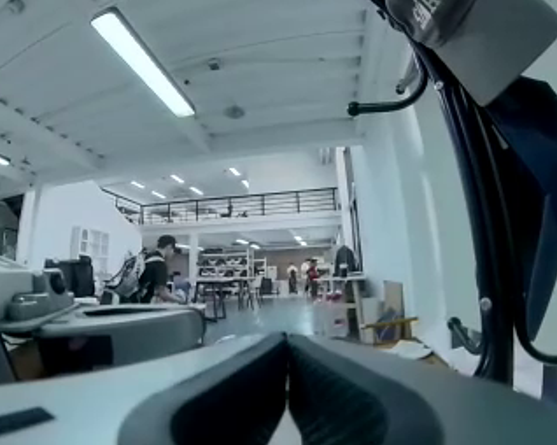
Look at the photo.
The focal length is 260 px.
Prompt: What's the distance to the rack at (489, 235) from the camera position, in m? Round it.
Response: ~0.2 metres

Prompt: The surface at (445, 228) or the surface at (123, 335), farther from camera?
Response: the surface at (445, 228)

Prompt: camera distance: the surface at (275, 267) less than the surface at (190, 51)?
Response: no

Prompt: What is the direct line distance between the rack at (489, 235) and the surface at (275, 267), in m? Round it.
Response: ~3.4 metres

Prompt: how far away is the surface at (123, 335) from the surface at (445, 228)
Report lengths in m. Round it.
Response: ~1.8 metres

